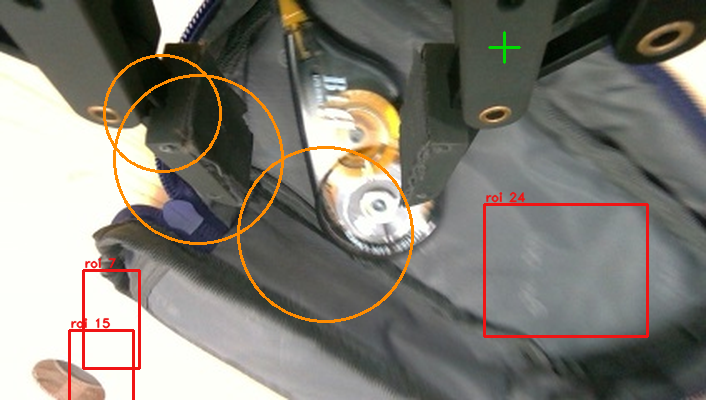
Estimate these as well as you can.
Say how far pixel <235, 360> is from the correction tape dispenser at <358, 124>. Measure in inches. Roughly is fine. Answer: Roughly 5 inches.
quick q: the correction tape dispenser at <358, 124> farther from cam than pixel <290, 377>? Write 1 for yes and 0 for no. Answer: 0
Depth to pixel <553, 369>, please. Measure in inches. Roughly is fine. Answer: Roughly 7 inches.
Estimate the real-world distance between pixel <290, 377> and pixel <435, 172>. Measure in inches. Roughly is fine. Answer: Roughly 5 inches.
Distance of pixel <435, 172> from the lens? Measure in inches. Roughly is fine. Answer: Roughly 3 inches.
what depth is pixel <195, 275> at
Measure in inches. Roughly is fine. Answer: Roughly 5 inches.
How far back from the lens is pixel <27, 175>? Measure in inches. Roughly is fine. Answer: Roughly 7 inches.
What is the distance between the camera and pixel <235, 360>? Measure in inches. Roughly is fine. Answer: Roughly 7 inches.
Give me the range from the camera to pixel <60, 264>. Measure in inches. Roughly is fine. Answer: Roughly 8 inches.
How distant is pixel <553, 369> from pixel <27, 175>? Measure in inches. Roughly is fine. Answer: Roughly 11 inches.
